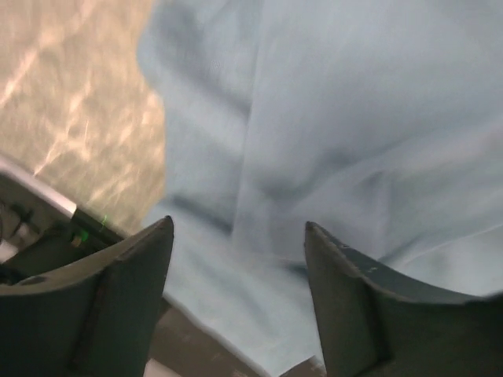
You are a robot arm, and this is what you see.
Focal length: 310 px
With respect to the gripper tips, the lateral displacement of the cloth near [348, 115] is 7cm right.
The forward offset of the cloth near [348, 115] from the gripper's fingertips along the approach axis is 8cm.
